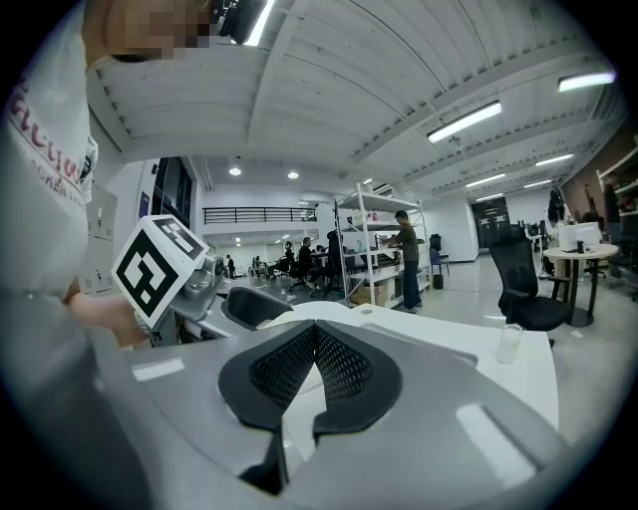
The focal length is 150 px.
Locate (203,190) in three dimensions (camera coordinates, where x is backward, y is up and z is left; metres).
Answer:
(-5.650, 2.839, 5.320)

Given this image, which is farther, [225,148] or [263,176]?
[263,176]

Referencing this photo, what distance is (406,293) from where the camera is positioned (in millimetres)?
1906

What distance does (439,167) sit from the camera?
255.5 centimetres

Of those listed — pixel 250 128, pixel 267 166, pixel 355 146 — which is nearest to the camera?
pixel 250 128

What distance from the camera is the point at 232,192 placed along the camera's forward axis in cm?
614.0

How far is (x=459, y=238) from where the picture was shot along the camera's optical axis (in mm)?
4165

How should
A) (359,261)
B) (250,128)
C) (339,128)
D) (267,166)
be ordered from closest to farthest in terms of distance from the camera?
(250,128) < (339,128) < (359,261) < (267,166)

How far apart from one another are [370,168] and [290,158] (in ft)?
5.42

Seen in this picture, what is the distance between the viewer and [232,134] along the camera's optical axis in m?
1.51

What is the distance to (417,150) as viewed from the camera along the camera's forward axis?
2.23 m

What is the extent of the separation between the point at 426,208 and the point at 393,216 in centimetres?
310.6

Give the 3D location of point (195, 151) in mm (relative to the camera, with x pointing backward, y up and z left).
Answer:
(-1412, 1312, 1611)

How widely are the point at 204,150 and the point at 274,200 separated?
5.47m

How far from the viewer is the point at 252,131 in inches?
54.07

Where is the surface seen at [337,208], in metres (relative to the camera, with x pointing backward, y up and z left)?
(-2.228, 0.665, -0.272)

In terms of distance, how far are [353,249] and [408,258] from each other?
0.85m

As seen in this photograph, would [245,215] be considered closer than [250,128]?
No

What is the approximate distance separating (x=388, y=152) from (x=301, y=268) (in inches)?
111.90

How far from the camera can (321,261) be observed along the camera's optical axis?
10.535ft

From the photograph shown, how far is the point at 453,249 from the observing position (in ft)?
14.42

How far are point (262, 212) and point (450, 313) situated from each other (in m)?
7.20

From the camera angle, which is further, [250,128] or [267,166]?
[267,166]
